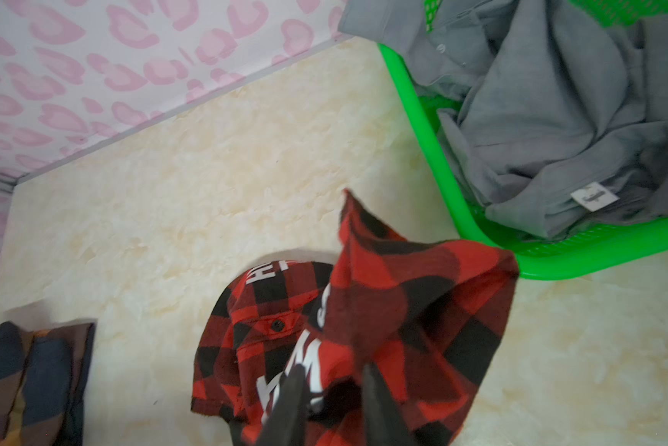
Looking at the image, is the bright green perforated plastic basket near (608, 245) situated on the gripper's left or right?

Right!

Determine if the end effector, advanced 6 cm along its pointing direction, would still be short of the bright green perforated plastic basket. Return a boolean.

true

